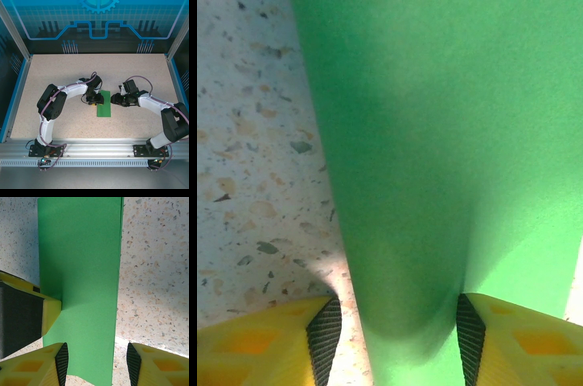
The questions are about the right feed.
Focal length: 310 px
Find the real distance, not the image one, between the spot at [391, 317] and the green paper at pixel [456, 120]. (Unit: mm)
Approximately 61 mm.
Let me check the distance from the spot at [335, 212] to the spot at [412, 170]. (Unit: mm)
Approximately 22 mm.
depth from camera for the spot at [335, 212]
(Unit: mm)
Approximately 78 mm.
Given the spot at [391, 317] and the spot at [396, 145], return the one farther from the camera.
The spot at [391, 317].
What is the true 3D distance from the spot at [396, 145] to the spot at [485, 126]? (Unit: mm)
Approximately 25 mm.
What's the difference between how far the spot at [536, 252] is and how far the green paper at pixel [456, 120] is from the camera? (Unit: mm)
Approximately 36 mm.
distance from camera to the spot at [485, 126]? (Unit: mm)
Approximately 80 mm.
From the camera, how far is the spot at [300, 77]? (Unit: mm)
Approximately 62 mm.
